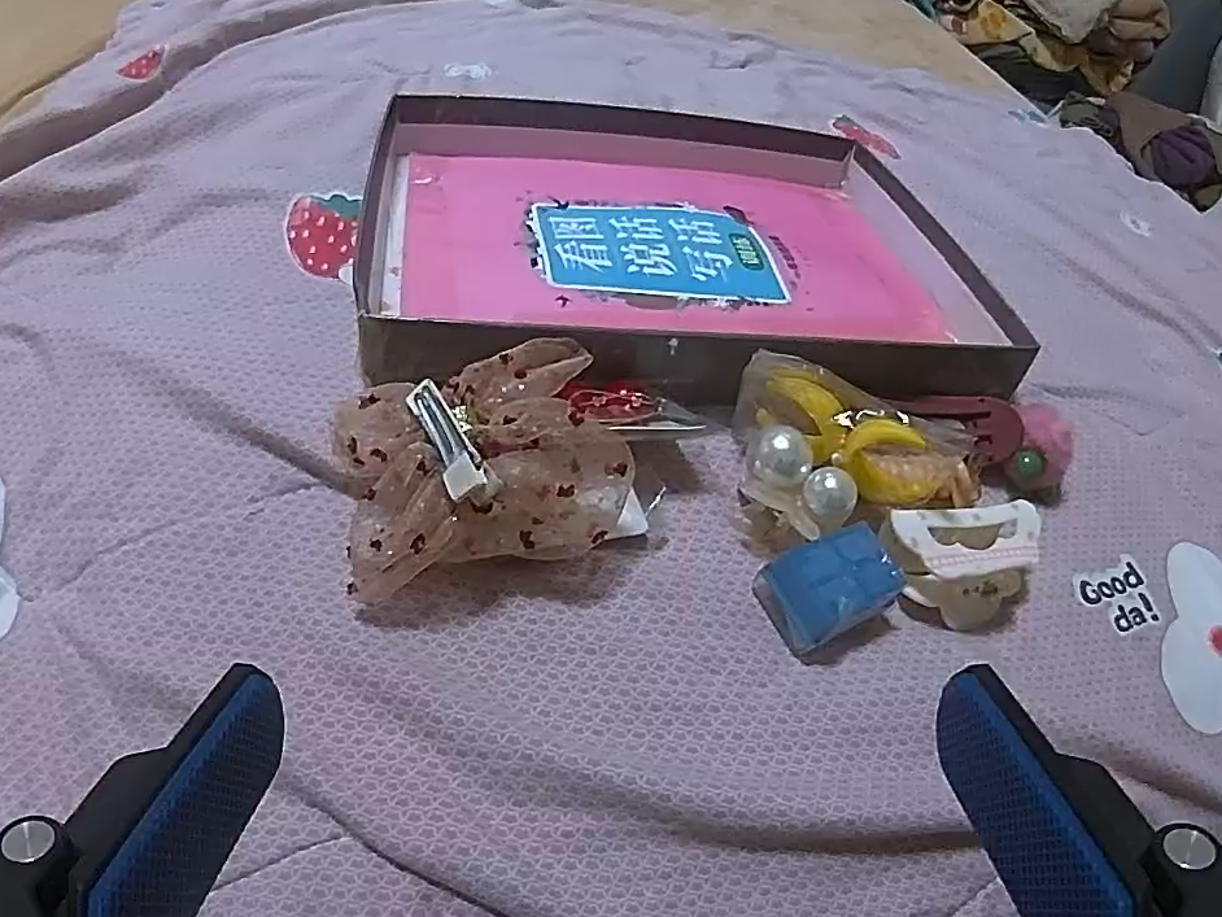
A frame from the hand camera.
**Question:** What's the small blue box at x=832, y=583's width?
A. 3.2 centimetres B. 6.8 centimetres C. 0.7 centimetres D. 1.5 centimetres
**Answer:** A

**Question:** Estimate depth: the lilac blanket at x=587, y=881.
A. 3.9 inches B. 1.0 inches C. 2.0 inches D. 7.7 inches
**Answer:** D

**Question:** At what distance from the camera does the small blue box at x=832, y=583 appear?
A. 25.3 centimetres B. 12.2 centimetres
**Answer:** A

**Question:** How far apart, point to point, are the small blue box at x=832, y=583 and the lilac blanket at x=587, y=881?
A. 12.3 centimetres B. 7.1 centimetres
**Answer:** A

